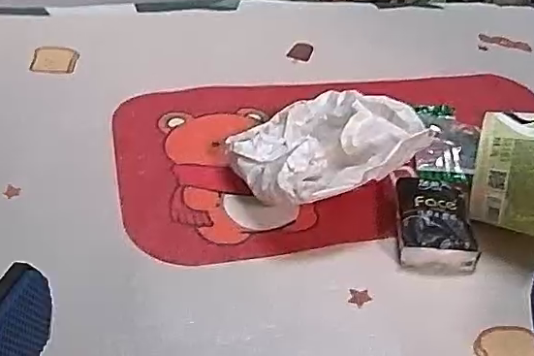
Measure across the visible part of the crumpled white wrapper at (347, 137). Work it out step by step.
Actual size ≈ 11.8 cm
Edges: (240, 177), (415, 112)
Size in the image = √((415 − 240)² + (177 − 112)²) = 187 px
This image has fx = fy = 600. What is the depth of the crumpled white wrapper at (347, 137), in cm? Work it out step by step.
Depth = focal length × actual size / size in the image = 600 × 11.8 / 187 = 37.9 cm
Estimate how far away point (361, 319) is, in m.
0.300
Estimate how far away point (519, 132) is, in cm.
33.7
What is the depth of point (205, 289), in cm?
30.5
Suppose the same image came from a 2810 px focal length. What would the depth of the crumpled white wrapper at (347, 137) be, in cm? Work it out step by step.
Depth = focal length × actual size / size in the image = 2810 × 11.8 / 187 = 177.3 cm
